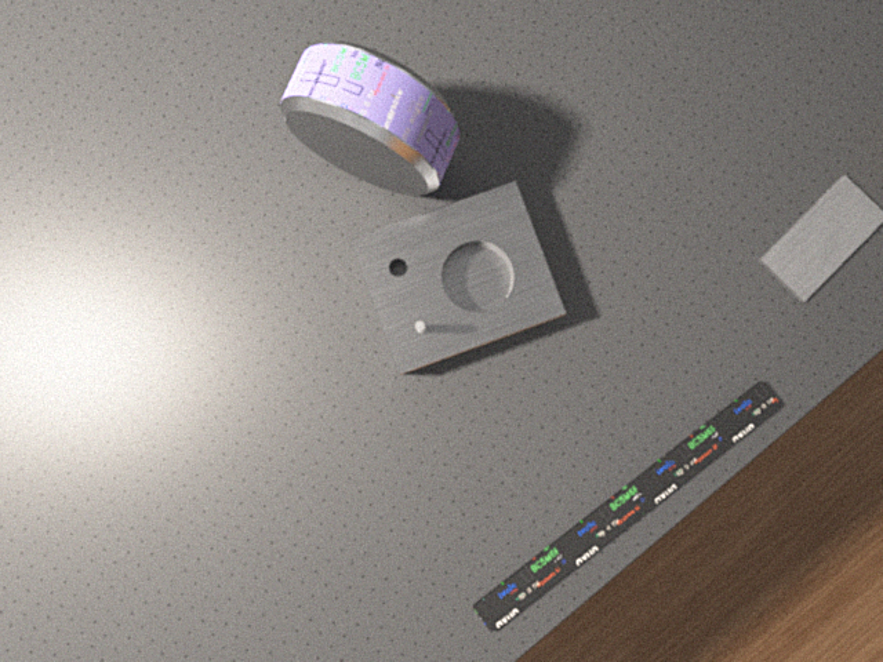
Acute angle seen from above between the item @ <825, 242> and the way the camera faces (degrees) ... 44
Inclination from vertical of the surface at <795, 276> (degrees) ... 90
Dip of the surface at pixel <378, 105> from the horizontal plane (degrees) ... 16
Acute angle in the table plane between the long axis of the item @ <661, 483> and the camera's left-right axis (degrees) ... 37
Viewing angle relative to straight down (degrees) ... 3
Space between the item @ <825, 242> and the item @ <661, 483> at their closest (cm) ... 5.2
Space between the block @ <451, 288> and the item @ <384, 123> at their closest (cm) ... 0.9
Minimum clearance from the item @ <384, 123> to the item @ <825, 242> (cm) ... 18.4
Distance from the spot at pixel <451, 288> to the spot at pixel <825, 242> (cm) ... 21.5
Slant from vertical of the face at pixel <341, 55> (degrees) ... 73
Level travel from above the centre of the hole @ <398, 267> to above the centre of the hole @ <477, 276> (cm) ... 4.3
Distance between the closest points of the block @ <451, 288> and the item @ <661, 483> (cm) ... 9.7
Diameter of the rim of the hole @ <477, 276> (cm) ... 3.9
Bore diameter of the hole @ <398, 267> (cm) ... 1.0
